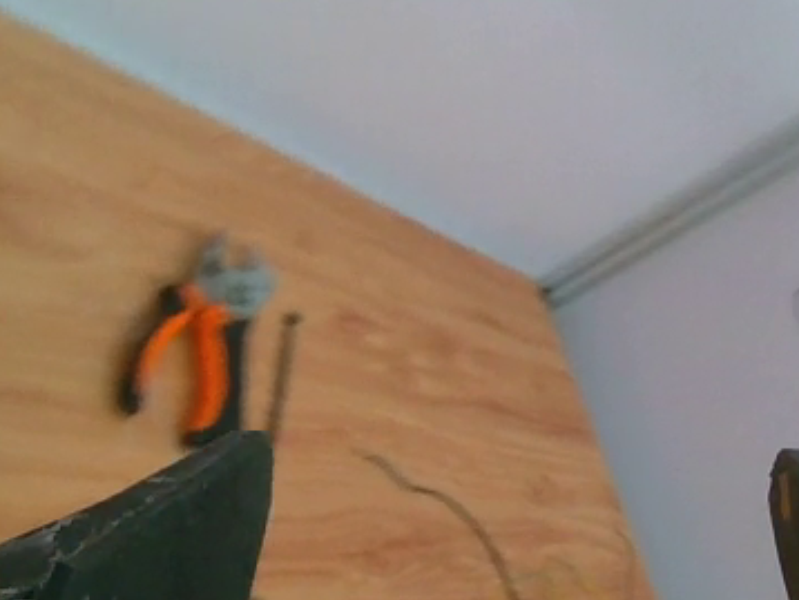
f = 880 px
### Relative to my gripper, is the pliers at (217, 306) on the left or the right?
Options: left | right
left

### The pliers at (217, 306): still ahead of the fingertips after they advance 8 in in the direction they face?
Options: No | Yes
Yes

